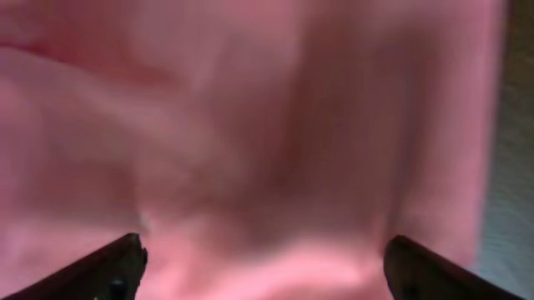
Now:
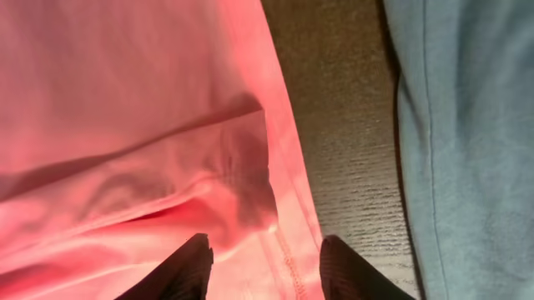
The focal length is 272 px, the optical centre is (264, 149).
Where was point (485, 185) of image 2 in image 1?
out of view
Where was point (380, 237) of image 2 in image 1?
out of view
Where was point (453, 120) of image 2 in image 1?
out of view
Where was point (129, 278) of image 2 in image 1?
out of view
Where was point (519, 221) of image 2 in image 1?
out of view
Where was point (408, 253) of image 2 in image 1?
out of view
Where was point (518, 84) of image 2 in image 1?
out of view
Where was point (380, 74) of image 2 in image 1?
out of view
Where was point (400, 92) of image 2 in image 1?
out of view
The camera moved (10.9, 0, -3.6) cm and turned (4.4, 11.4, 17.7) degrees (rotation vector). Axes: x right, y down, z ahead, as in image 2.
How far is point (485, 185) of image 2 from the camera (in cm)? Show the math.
In image 1: out of view, so can't triangulate
Depth by eye ≈ 12.8 cm
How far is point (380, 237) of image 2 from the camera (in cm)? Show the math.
In image 1: out of view, so can't triangulate
Depth by eye ≈ 14.5 cm
